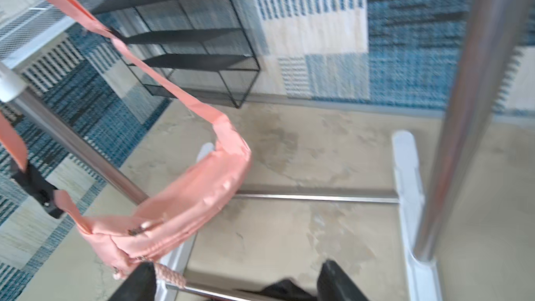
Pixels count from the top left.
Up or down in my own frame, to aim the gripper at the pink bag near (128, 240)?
Down.
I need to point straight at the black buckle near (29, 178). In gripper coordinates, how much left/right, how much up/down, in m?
Left 0.191 m, down 0.056 m.
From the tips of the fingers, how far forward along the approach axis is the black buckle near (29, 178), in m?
0.131 m.
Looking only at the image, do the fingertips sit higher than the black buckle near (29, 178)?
No.
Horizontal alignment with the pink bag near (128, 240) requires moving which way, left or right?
Left.
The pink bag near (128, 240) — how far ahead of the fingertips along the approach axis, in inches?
5.8 in.
